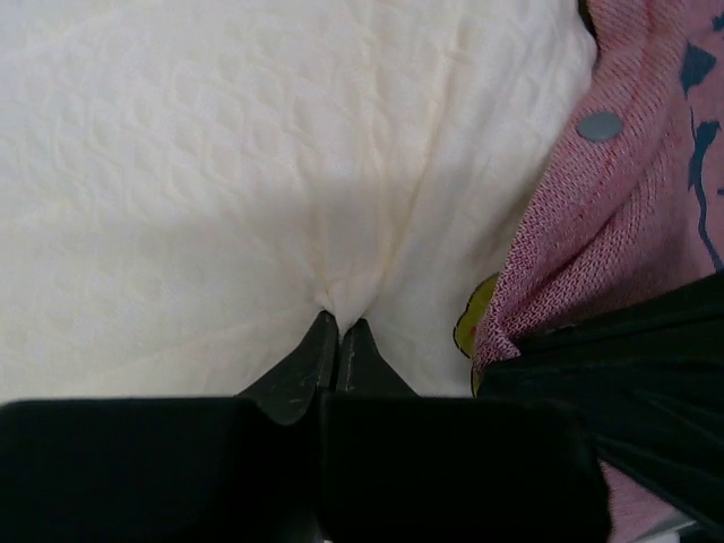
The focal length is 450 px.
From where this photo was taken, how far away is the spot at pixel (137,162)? 0.161 meters
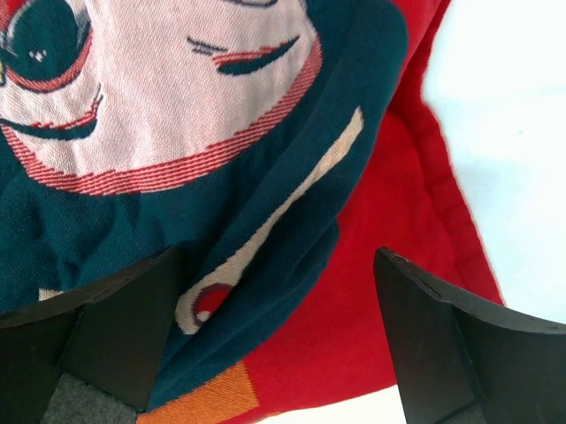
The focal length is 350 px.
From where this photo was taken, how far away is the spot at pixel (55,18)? 0.142 meters
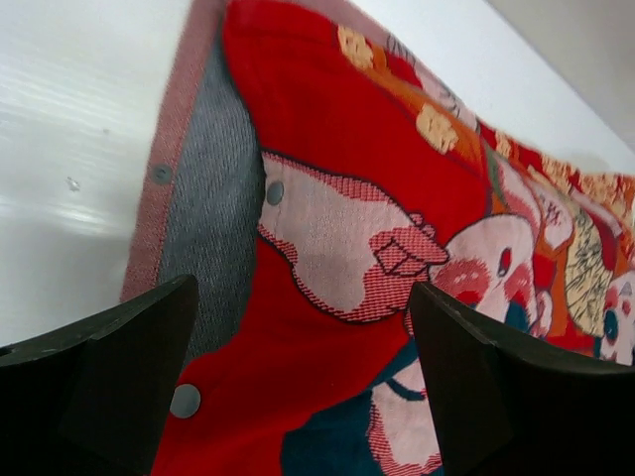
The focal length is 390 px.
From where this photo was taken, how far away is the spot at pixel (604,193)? 0.509 meters
